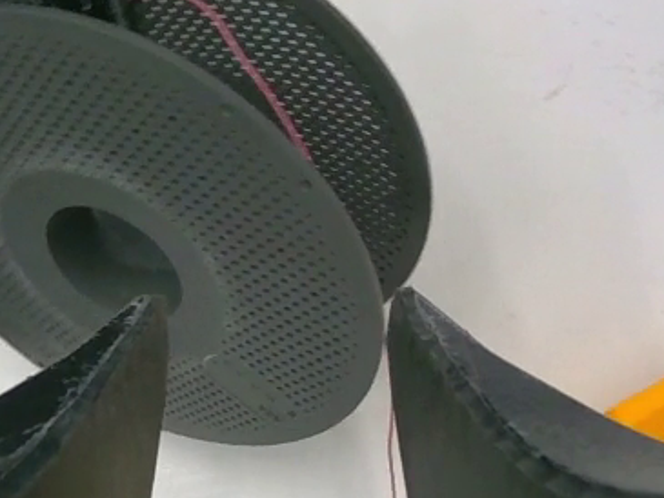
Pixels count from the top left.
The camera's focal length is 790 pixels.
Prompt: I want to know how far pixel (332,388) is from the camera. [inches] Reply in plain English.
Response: The distance from the camera to pixel (332,388) is 10.8 inches.

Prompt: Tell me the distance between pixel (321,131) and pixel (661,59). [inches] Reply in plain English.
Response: Pixel (321,131) and pixel (661,59) are 15.1 inches apart.

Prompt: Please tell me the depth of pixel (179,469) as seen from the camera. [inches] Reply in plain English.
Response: From where the picture was taken, pixel (179,469) is about 15.0 inches away.

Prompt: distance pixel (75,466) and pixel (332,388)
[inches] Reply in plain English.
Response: Pixel (75,466) and pixel (332,388) are 7.7 inches apart.

